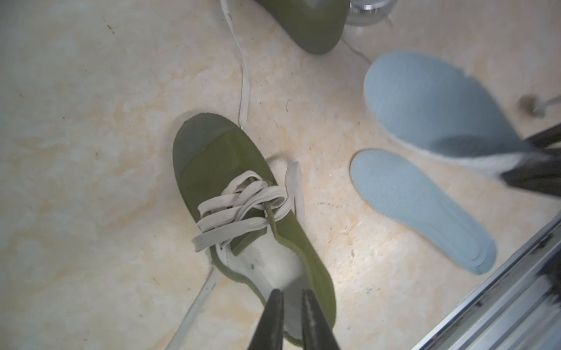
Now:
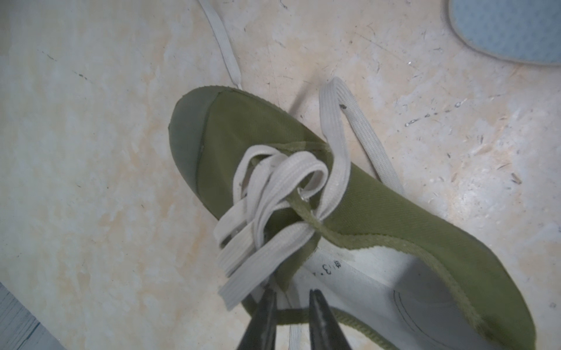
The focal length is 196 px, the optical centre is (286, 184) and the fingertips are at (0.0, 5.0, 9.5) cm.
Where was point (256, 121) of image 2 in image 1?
[251, 157]
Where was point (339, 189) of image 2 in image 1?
[285, 211]
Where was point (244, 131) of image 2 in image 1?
[242, 158]
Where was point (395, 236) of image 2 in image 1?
[298, 247]
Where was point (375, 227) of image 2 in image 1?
[292, 238]
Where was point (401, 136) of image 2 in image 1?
[314, 207]
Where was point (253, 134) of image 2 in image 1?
[247, 163]
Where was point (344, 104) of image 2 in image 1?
[295, 176]
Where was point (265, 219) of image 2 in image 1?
[248, 208]
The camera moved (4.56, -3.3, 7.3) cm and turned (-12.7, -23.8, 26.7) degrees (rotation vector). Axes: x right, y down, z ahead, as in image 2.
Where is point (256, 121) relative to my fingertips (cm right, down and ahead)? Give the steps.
Same point in image 1: (251, 157)
Lens distortion: small
Corrected for the turn = (251, 157) rotated by (12.7, 23.8, -26.7) degrees = (312, 112)
Disparity in x = 312 − 256 = 56 px
Pixels from centre = 312 − 286 = 26 px
Depth = (focal length × move right − pixels from centre × move ahead) / disparity = (196 × 4.56 − 26 × 7.3) / 56 = (893.76 − 189.8) / 56 = 703.96 / 56 = 12.6 cm
Right of the camera ≈ -1.9 cm
Down from the camera ≈ -3.8 cm
From the fingertips = (right, down, depth) − fingertips = (-1.9, -3.8, 12.6) − (0.0, 5.0, 9.5) = (-1.9, -8.8, 3.1) cm
Would the fingertips close on that exact spot? no
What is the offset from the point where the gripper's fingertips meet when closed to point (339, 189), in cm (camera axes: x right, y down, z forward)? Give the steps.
Same point in image 1: (285, 211)
Lens distortion: small, but non-square pixels can throw off triangulation
Depth ≈ 8.7 cm
Right of the camera = (x − centre x) × depth / focal length = (339 − 286) × 8.7 / 196 = 2.4 cm
Down from the camera = (y − centre y) × depth / focal length = (189 − 184) × 8.7 / 196 = 0.2 cm
From the fingertips = (right, down, depth) − fingertips = (2.4, 0.2, 8.7) − (0.0, 5.0, 9.5) = (2.4, -4.8, -0.8) cm
Would the fingertips close on that exact spot? no
